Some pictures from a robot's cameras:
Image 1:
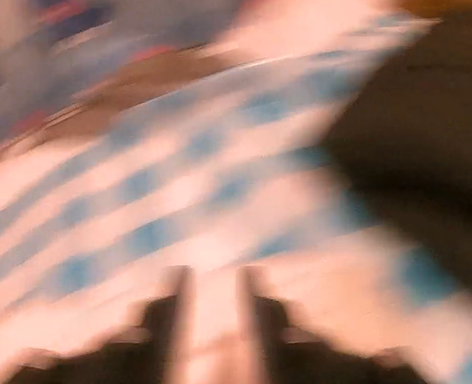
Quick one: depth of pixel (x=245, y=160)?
39.8 centimetres

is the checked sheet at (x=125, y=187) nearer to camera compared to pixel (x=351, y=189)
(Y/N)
N

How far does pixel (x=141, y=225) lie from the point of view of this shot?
38.5 centimetres

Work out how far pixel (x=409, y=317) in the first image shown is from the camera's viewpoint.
19.4 centimetres

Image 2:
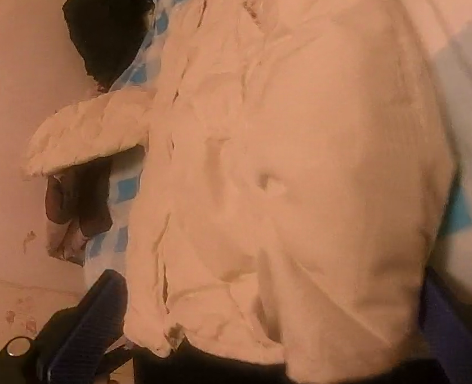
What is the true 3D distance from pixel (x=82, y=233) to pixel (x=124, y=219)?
15.4 centimetres

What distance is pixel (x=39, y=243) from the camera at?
92.3 centimetres

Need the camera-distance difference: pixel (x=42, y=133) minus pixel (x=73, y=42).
-35.0 centimetres

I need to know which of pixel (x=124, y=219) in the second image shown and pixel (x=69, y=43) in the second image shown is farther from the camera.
Pixel (x=69, y=43) in the second image shown

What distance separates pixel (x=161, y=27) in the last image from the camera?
81.2 centimetres

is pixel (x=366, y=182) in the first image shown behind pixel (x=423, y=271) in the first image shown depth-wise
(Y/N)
Y

